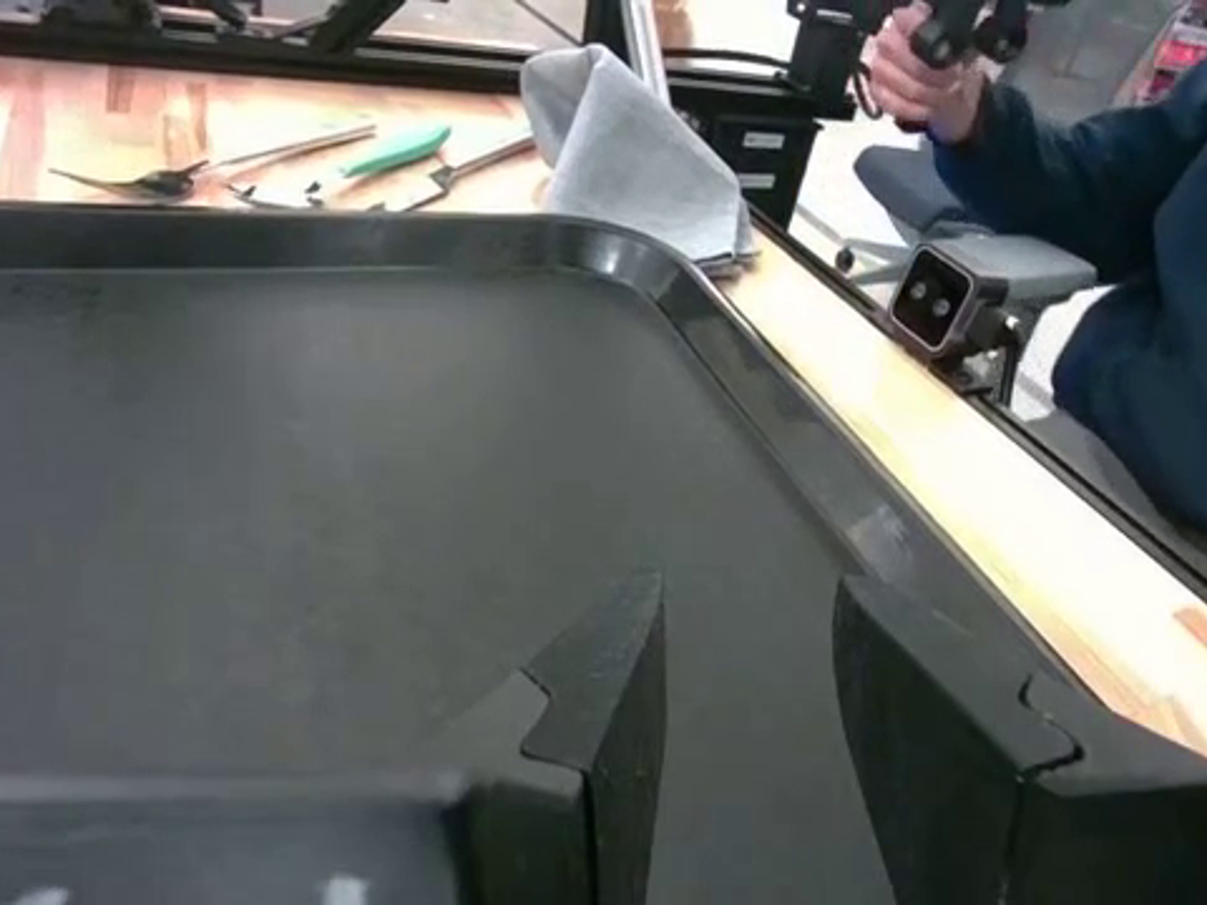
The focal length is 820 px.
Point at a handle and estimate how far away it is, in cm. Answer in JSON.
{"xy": [401, 149], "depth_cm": 49.6}
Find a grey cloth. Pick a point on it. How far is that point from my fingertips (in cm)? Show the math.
Where the fingertips would meet: pixel (753, 599), depth ≈ 11.0 cm
Grey cloth: pixel (647, 179), depth ≈ 46.8 cm
Forward = object depth − fingertip depth = 46.8 − 11.0 = 35.8 cm
Right of the fingertips ≈ -2.8 cm
Down from the fingertips ≈ -17.9 cm
Distance = √(forward² + right² + down²) = √(35.8² + (-2.8)² + (-17.9)²) = 40.1 cm
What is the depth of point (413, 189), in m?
0.47
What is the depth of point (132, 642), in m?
0.21
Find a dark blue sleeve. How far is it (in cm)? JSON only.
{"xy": [1064, 184], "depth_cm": 55.0}
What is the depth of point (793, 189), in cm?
79.1
